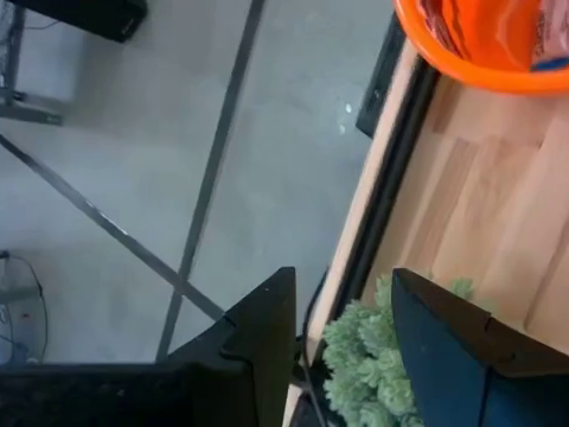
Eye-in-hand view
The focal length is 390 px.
**Question:** Seen from the camera, which is farther off, pixel column 305, row 380 or pixel column 117, row 358? Answer in JSON.
**Answer:** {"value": "pixel column 117, row 358"}

**Question:** Could you estimate how far pixel column 59, row 214 is from the camera? (Unit: cm) Answer in JSON.
**Answer:** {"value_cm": 255}

**Question:** Please tell me the depth of pixel column 289, row 155 as seen from the camera. (Unit: cm) Answer in JSON.
**Answer:** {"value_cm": 145}

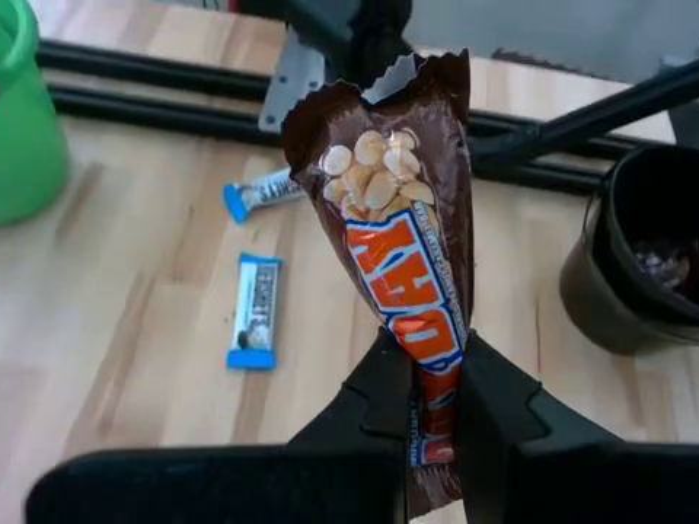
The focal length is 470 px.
**Question:** Seen from the camera, which is farther off, pixel column 423, row 252 or pixel column 255, row 248? Answer in JSON.
**Answer:** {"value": "pixel column 255, row 248"}

**Question:** Could you estimate how far pixel column 107, row 303 is from the camera? (Unit: cm) Answer in JSON.
**Answer:** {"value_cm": 37}

**Question:** Please tell me the depth of pixel column 522, row 264 as seen from the camera. (Unit: cm) Answer in JSON.
**Answer:** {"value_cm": 41}

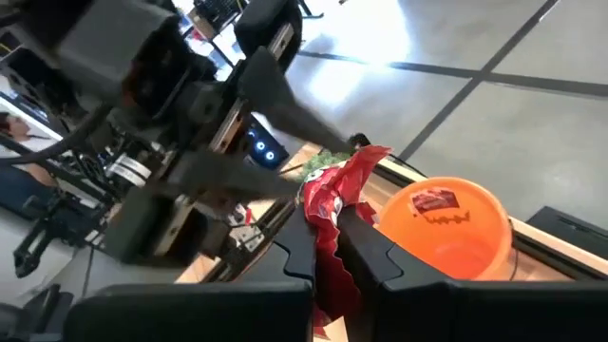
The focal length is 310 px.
**Question:** Seen from the camera, which is farther off, pixel column 504, row 14 or pixel column 574, row 75? Answer in JSON.
**Answer:** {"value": "pixel column 504, row 14"}

**Question:** Could you estimate how far pixel column 373, row 246 is from the camera? (Unit: cm) Answer in JSON.
**Answer:** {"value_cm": 7}

**Question:** Please tell me the depth of pixel column 373, row 37 as seen from the camera. (Unit: cm) Answer in JSON.
**Answer:** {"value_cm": 300}

